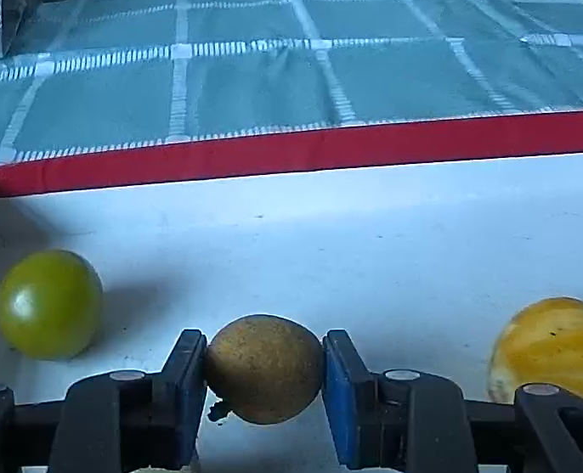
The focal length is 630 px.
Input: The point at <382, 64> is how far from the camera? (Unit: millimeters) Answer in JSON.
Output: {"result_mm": 379}
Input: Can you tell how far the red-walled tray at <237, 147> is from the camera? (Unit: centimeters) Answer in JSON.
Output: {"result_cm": 24.1}
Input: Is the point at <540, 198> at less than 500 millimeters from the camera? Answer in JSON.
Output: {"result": true}
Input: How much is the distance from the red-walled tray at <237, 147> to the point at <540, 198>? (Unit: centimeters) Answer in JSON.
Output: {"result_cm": 12.9}
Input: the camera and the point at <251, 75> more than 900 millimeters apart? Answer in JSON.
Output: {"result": false}
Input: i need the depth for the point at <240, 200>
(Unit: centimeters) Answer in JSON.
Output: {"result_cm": 24.7}
